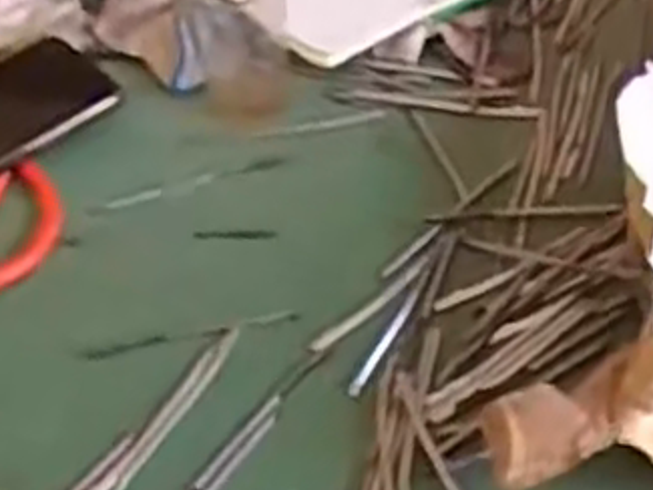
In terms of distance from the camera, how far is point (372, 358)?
60.4 cm

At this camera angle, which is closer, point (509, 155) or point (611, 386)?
point (611, 386)

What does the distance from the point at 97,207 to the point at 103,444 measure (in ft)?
0.52

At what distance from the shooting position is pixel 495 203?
0.67 meters

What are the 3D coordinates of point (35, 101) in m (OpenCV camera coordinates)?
(-0.158, -0.078, 0.733)

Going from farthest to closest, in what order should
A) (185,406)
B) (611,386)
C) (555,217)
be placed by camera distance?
(555,217), (185,406), (611,386)

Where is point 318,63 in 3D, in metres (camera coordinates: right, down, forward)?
(-0.004, -0.100, 0.727)

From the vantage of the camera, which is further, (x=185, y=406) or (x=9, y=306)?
(x=9, y=306)

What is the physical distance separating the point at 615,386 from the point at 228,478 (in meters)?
0.17

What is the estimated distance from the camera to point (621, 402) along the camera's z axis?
521mm

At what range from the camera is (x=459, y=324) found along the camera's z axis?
0.61 metres

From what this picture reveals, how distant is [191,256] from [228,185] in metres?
0.05

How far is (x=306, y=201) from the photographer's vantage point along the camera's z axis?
683mm

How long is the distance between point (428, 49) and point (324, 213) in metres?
0.14

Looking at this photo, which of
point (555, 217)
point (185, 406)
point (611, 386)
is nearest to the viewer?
point (611, 386)

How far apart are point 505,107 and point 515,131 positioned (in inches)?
0.79

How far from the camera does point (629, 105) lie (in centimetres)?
61.4

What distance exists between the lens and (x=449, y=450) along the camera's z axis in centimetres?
55.7

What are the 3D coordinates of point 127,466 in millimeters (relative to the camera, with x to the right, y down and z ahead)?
(-86, 97, 575)

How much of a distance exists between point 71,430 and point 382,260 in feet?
0.56

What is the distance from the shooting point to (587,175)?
0.68 m

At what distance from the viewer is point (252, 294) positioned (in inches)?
25.37

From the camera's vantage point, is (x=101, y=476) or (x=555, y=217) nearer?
(x=101, y=476)
